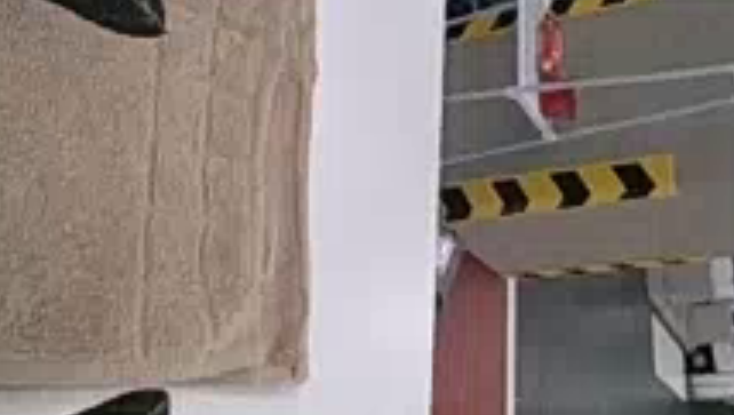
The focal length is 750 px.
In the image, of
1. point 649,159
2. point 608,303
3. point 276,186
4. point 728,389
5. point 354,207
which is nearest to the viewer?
point 276,186

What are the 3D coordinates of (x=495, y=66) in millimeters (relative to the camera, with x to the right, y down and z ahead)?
(426, -463, 2421)

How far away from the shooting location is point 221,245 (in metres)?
0.33

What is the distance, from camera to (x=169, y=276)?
308 millimetres

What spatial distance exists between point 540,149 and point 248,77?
1961mm

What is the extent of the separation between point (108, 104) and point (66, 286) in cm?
7.0

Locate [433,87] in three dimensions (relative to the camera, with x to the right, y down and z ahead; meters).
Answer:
(0.052, -0.092, 0.570)

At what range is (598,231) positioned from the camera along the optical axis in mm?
2418

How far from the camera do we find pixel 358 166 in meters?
0.46

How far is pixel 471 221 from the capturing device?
2388mm

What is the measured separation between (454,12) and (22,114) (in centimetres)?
249.2

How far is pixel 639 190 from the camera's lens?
2082mm

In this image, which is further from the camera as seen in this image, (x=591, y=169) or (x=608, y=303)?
(x=608, y=303)

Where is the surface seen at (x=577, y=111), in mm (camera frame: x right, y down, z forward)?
(640, -291, 2198)

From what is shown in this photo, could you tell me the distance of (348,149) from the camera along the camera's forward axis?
0.45 m

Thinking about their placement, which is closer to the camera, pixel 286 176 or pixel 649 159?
pixel 286 176

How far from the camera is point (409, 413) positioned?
0.48 metres

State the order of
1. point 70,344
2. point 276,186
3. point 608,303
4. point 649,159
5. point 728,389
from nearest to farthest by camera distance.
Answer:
point 70,344 < point 276,186 < point 649,159 < point 608,303 < point 728,389

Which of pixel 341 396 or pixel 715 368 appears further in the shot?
pixel 715 368

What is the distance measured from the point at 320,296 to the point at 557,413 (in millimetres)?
3473

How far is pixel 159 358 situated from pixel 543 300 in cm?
348.5

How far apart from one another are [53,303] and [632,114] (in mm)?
2075

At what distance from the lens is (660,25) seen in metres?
2.18
